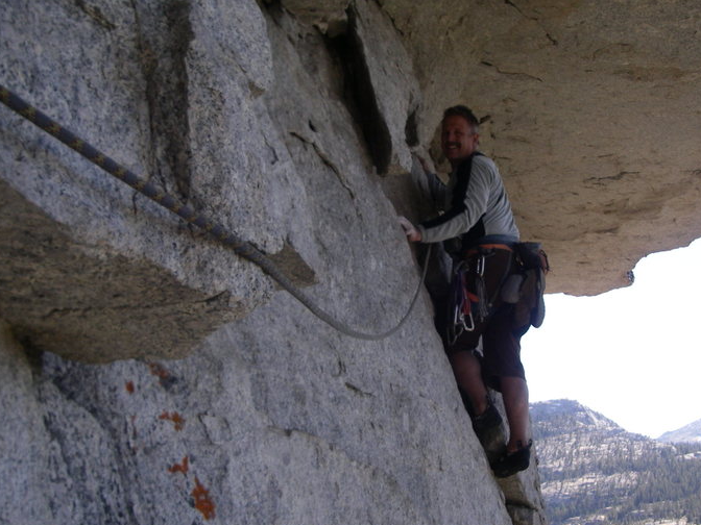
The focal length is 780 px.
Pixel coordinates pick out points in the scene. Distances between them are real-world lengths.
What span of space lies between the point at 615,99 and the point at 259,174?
4371 mm

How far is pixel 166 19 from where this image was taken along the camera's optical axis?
2.21 metres

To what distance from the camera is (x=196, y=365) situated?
2574mm

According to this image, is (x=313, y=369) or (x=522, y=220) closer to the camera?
(x=313, y=369)

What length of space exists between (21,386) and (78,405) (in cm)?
20

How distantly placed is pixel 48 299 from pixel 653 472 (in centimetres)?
4945

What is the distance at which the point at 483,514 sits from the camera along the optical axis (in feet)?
14.1

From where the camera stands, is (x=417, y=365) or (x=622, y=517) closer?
(x=417, y=365)

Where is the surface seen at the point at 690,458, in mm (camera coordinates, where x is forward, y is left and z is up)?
(45330, -19958, -11557)

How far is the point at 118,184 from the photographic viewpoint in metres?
1.88

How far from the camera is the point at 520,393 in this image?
15.5 feet

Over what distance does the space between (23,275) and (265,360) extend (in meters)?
1.29

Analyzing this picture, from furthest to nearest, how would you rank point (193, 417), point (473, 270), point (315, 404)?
point (473, 270) > point (315, 404) > point (193, 417)

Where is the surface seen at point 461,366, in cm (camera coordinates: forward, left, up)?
(479, -69, -64)

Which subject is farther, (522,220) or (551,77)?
(522,220)

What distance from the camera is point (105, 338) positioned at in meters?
2.14

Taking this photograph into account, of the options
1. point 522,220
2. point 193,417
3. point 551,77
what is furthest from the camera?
point 522,220

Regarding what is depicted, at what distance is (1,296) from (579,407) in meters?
74.9

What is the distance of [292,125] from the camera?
3.65 m

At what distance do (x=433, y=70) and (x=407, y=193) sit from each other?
0.80 meters

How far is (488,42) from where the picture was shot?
5244 mm

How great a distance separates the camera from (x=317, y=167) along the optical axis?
3.81 m

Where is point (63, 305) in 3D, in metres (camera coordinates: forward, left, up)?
(2.00, 0.73, -0.11)
